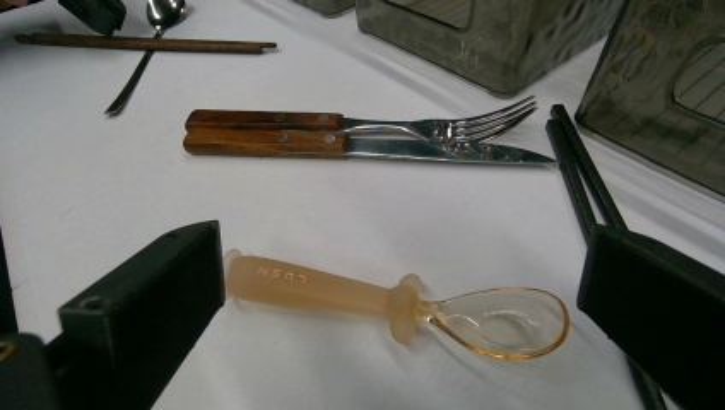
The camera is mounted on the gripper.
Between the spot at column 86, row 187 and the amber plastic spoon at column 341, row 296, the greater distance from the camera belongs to the spot at column 86, row 187.
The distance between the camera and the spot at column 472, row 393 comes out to 12.5 cm.
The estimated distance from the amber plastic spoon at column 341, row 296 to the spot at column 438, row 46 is 18.0 cm.
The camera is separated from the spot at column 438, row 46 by 24.0 cm.
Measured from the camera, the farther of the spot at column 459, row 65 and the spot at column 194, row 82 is the spot at column 194, row 82.
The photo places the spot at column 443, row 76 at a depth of 24.5 cm.
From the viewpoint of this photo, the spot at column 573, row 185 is 17.3 cm away.
